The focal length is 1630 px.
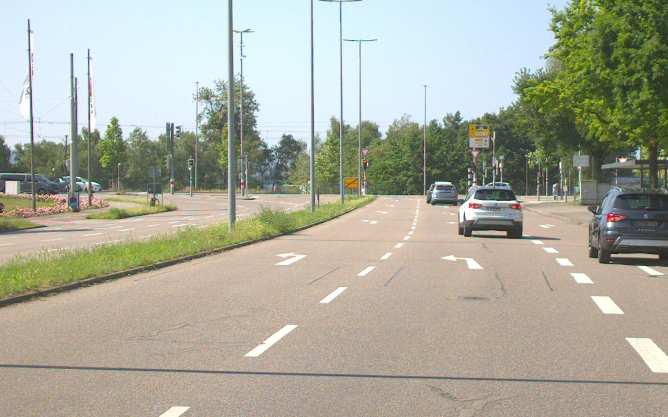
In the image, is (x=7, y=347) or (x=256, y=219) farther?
(x=256, y=219)

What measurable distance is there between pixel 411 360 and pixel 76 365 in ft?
9.39

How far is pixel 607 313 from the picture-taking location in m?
19.3

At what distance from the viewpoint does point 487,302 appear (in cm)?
2042

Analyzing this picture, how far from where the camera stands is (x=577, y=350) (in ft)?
49.3

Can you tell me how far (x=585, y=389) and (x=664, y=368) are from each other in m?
1.87

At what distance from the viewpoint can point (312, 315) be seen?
1814cm

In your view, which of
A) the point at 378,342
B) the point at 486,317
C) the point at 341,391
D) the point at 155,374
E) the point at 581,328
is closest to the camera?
the point at 341,391

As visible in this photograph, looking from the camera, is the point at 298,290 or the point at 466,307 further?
the point at 298,290

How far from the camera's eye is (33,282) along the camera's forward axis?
20.2 metres

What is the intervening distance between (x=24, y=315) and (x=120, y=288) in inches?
163

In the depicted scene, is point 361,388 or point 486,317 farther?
point 486,317

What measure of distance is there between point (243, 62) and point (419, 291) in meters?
21.6

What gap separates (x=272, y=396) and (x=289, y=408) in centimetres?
73

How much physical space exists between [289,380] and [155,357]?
171 cm

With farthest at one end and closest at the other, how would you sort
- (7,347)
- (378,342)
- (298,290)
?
(298,290), (378,342), (7,347)

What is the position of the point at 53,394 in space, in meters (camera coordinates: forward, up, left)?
(11.36, -1.29, 1.96)

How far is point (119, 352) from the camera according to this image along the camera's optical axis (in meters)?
14.1

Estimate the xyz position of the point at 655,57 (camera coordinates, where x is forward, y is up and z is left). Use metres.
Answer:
(59.92, 5.54, -11.87)

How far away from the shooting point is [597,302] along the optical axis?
68.5ft

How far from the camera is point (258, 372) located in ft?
42.0

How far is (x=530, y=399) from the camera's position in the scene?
38.2 feet

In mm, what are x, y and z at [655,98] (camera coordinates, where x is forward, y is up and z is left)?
(61253, 4103, -12136)
